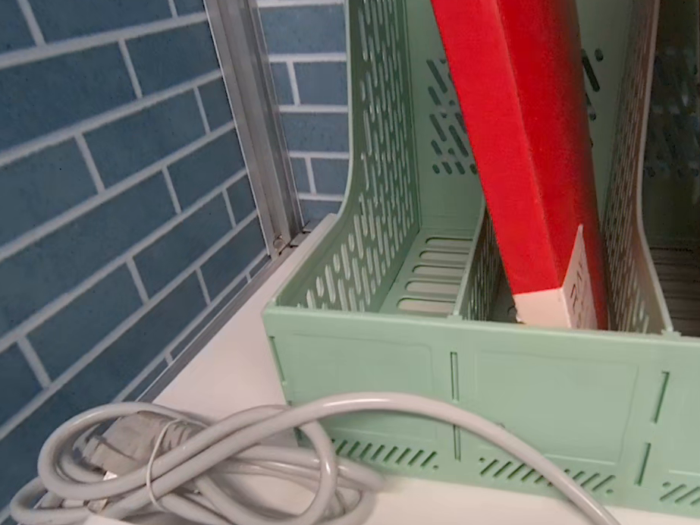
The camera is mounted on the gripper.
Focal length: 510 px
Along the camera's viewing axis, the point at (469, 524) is 204 millimeters out.
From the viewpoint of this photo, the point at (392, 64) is 360 millimeters away.
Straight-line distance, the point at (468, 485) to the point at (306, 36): 383 millimeters.
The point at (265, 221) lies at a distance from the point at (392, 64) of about 230 millimeters.
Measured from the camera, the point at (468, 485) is 220 millimeters away.
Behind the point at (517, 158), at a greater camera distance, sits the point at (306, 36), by 302 millimeters.
